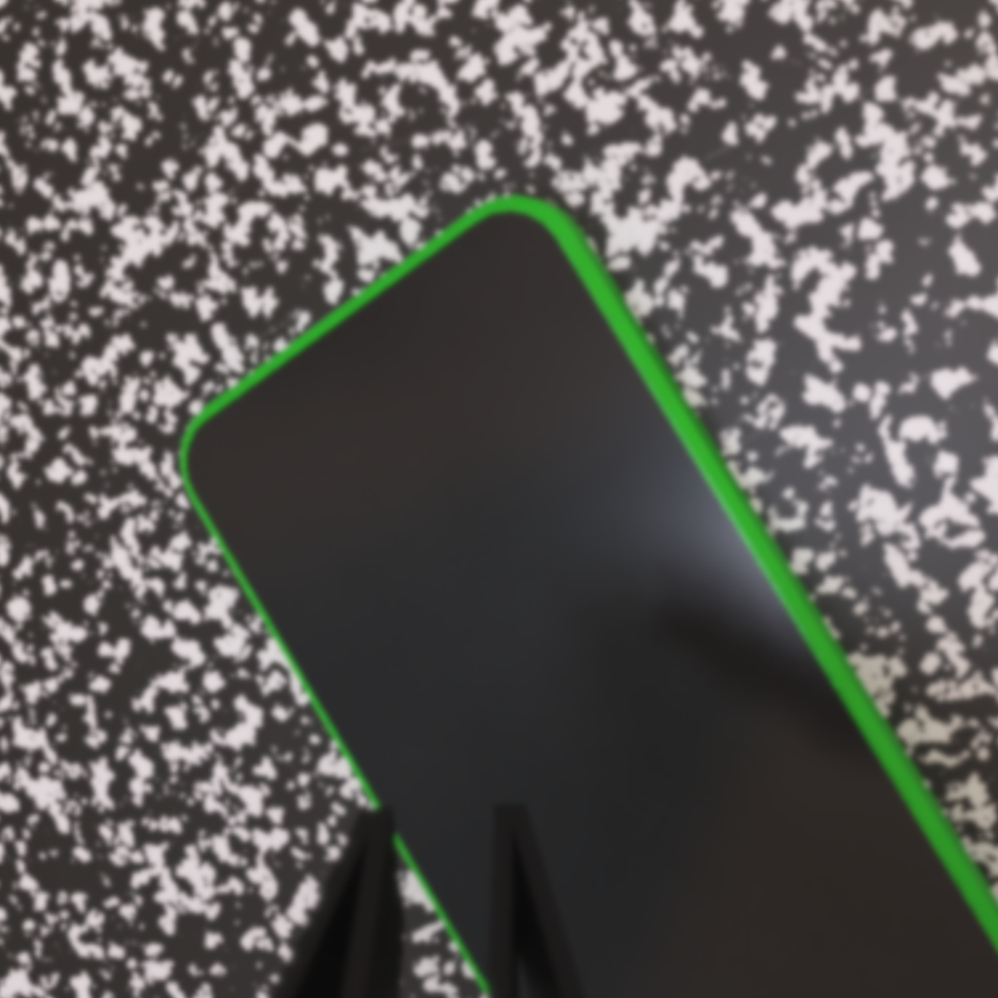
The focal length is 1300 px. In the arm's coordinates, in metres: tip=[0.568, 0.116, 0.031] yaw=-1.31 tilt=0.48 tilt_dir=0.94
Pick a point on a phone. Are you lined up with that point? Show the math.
Phone: at (643, 728)
Going straight down, the gripper lands at: (610, 689)
Error right in the picture ≈ 0.005 m
Error up in the picture ≈ -0.005 m
Picture right, in the arm's axes = (cos(yaw), sin(yaw)) = (cos(-1.31), sin(-1.31)) = (0.258, -0.966)
Picture up, in the arm's axes = (-sin(yaw), cos(yaw)) = (0.966, 0.258)
Move = error right × picture right + error up × picture up = 0.005 × (0.258, -0.966) + (-0.005) × (0.966, 0.258) = (-0.004, -0.006) m
New position = tip + move = (0.568, 0.116) + (-0.004, -0.006) = (0.564, 0.110) m
Length of the move = √((-0.004)² + (-0.006)²) = 0.007 m
Lined up (within 0.02 m)? 0.007 < 0.02, so yes
